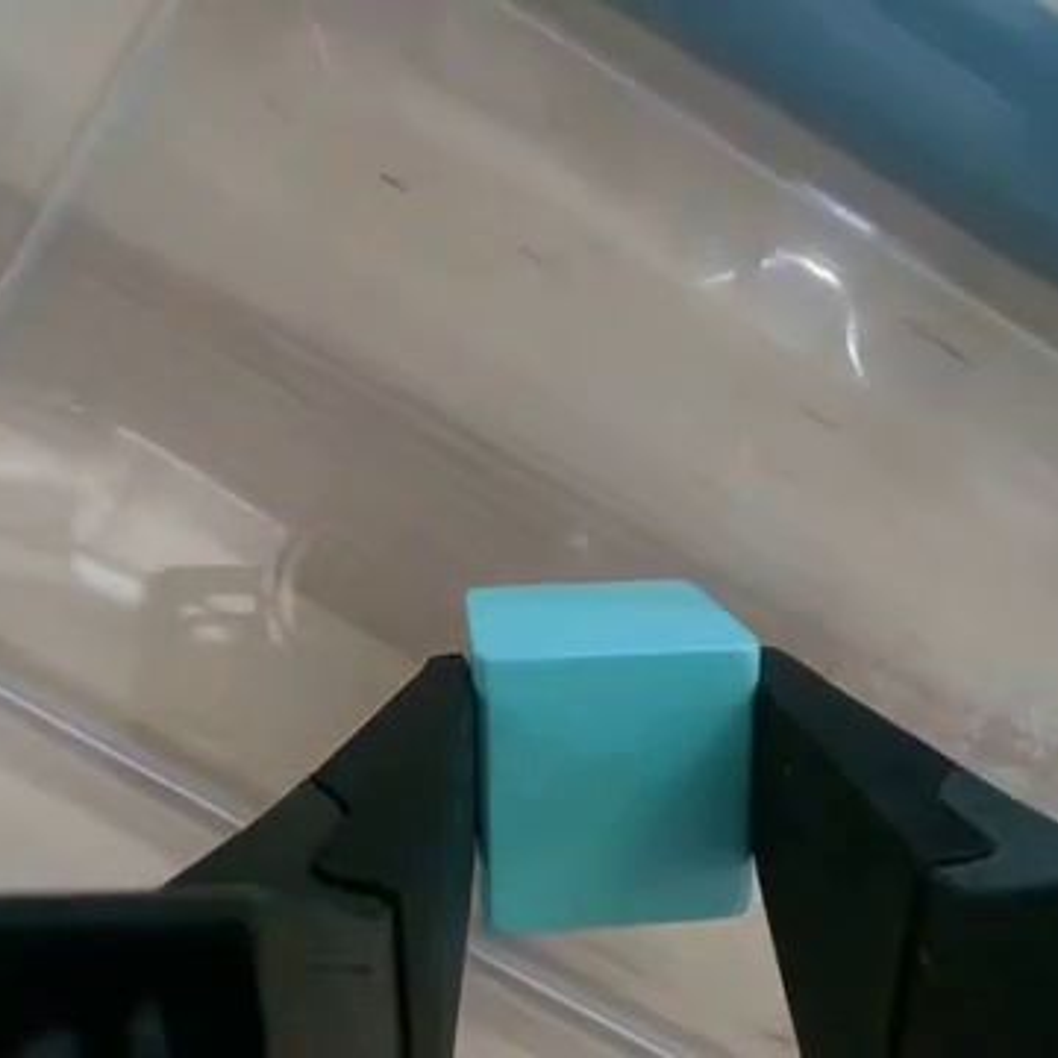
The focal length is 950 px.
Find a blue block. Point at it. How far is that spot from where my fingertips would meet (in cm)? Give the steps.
Where the fingertips would meet: at (603, 694), depth ≈ 10.9 cm
Blue block: at (615, 662), depth ≈ 9.6 cm
Forward = object depth − fingertip depth = 9.6 − 10.9 = -1.3 cm
Right of the fingertips ≈ 0.0 cm
Down from the fingertips ≈ -0.5 cm
Straight-line distance = √(forward² + right² + down²) = √((-1.3)² + 0.0² + (-0.5)²) = 1.4 cm
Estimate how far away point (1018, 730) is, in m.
0.150
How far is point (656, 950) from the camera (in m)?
0.151
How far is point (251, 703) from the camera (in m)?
0.144
